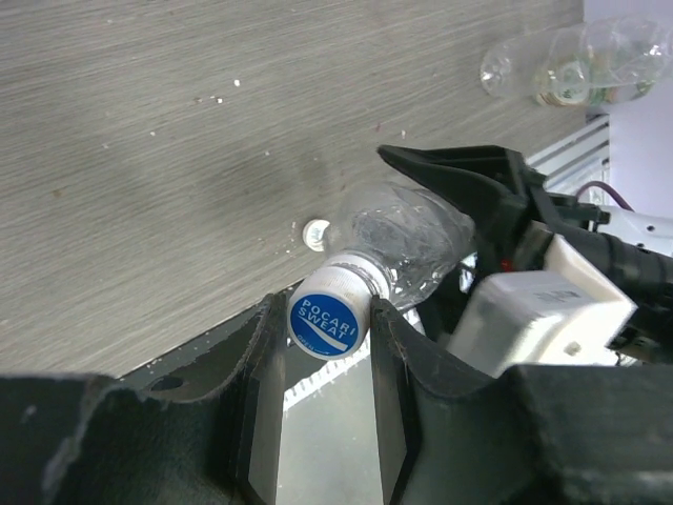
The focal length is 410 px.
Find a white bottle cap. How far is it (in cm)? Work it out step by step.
Location: (328, 307)
Opposite edges: (299, 286), (368, 324)
Span in pixels = √((368 - 299)² + (324 - 286)²) = 79 px
Real span ≈ 2.6 cm
Depth = focal length × real span / span in pixels = 410 × 2.6 / 79 = 13.5 cm
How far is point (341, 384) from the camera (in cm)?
7.1
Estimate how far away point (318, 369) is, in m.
0.081
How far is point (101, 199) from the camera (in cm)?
30.7
